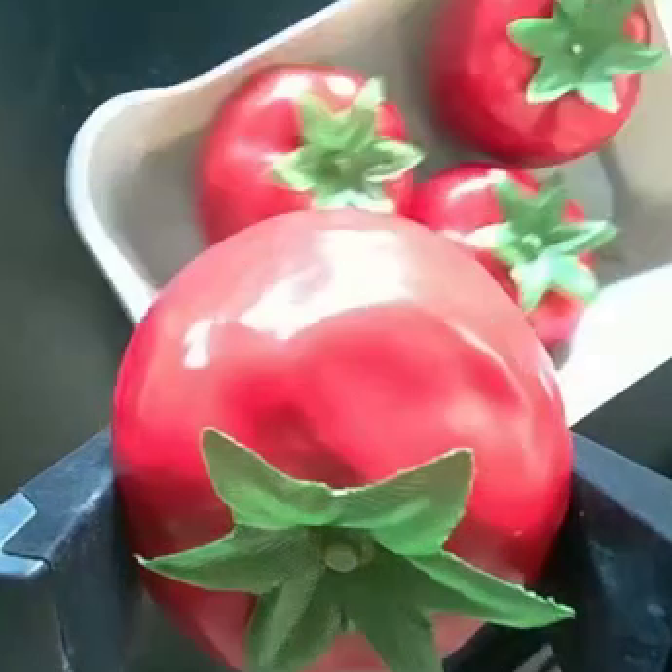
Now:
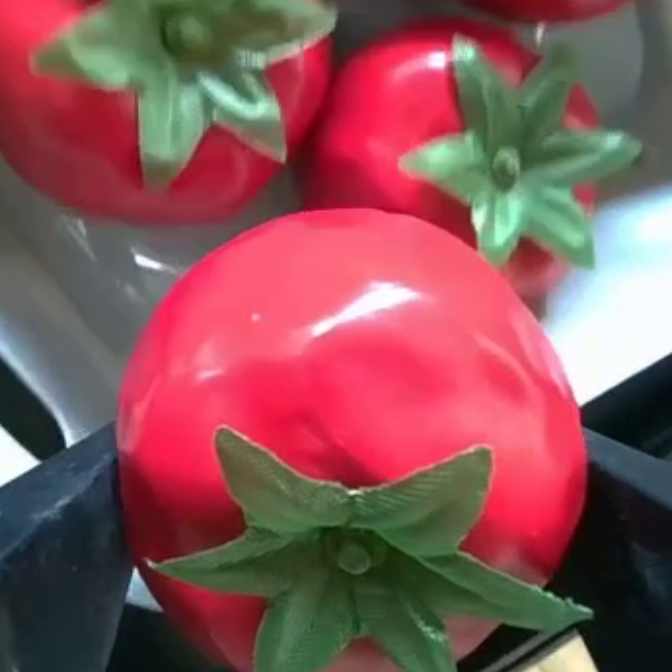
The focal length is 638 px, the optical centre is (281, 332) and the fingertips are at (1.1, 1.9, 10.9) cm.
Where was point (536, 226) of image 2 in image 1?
[556, 281]
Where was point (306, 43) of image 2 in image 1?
[404, 169]
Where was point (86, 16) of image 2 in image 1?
[290, 155]
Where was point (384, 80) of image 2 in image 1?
[450, 193]
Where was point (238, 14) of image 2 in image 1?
[366, 153]
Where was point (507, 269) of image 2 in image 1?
[535, 312]
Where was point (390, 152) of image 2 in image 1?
[458, 235]
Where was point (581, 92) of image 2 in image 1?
[573, 204]
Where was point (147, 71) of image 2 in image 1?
[318, 184]
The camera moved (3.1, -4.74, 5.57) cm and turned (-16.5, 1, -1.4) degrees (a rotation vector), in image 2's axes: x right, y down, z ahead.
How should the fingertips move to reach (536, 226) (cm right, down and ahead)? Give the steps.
Match in image 1: (556, 281)
Lens distortion: small
Without the rotation = (556, 281) rotated by (16.5, -1, 1.4) degrees = (564, 95)
Shift in y = 95 - 226 = -131 px
Pixels from centre = 95 - 332 = -237 px
Depth = (focal length * move down - pixels from centre * move ahead) / shift = (638 * (-4.74) - (-237) * 5.57) / (-131) = (-3024.12 - (-1320.09)) / (-131) = -1704.03 / (-131) = 13.0 cm
Right of the camera = (x - centre x) * depth / focal length = (536 - 281) * 13.0 / 638 = 5.2 cm
Down from the camera = (y - centre y) * depth / focal length = (226 - 332) * 13.0 / 638 = -2.2 cm
Offset = (right, down, depth) - fingertips = (5.2, -2.2, 13.0) - (1.1, 1.9, 10.9) = (4.1, -4.1, 2.1) cm
If I closed now, would that point be between the fingertips? no
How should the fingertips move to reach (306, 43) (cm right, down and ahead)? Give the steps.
Match in image 1: (404, 169)
Lens distortion: small
Without the rotation = (404, 169) rotated by (16.5, -1, 1.4) degrees = (414, -44)
Shift in x = 414 - 306 = 108 px
Pixels from centre = 414 - 281 = 133 px
Depth = (focal length * move right - pixels from centre * move ahead) / shift = (638 * 3.1 - 133 * 5.57) / 108 = (1977.8 - 740.81) / 108 = 1236.99 / 108 = 11.5 cm
Right of the camera = (x - centre x) * depth / focal length = (306 - 281) * 11.5 / 638 = 0.5 cm
Down from the camera = (y - centre y) * depth / focal length = (43 - 332) * 11.5 / 638 = -5.2 cm
Offset = (right, down, depth) - fingertips = (0.5, -5.2, 11.5) - (1.1, 1.9, 10.9) = (-0.6, -7.1, 0.6) cm
If I closed now, would that point be between the fingertips? no
